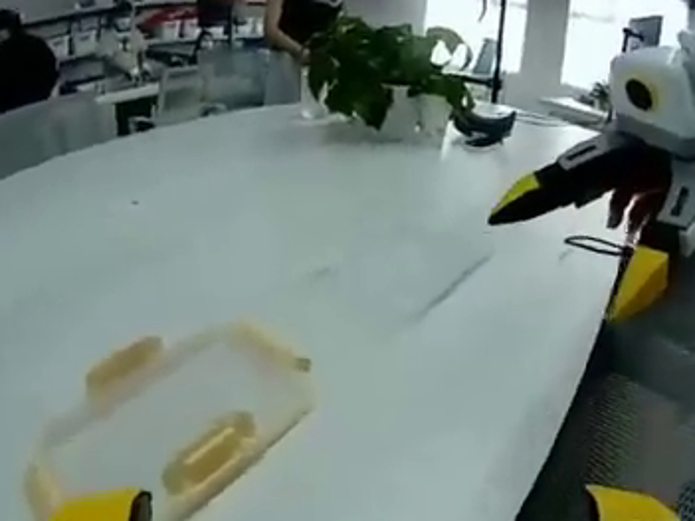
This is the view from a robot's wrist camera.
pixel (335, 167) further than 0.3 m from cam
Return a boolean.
true
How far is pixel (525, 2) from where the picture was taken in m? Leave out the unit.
4.56
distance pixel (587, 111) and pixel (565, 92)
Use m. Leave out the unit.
1.83
